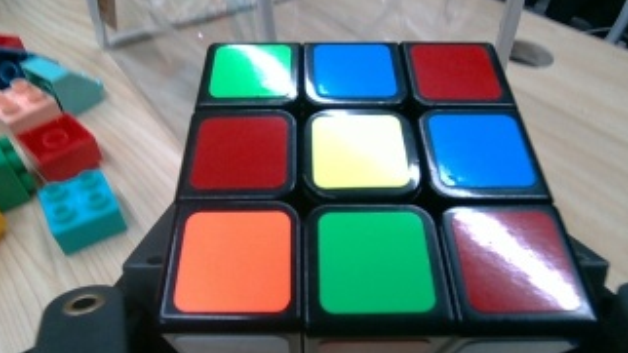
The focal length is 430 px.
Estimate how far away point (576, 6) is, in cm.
181.6
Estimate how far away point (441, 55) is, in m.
0.087
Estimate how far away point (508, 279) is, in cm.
6.0
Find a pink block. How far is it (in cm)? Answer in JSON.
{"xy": [20, 108], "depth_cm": 25.5}
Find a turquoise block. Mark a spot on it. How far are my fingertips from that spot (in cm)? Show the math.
Where the fingertips would meet: at (339, 210), depth ≈ 11.2 cm
Turquoise block: at (80, 207), depth ≈ 20.7 cm
Forward = object depth − fingertip depth = 20.7 − 11.2 = 9.5 cm
Right of the fingertips ≈ -11.9 cm
Down from the fingertips ≈ 0.4 cm
Distance = √(forward² + right² + down²) = √(9.5² + (-11.9)² + 0.4²) = 15.2 cm
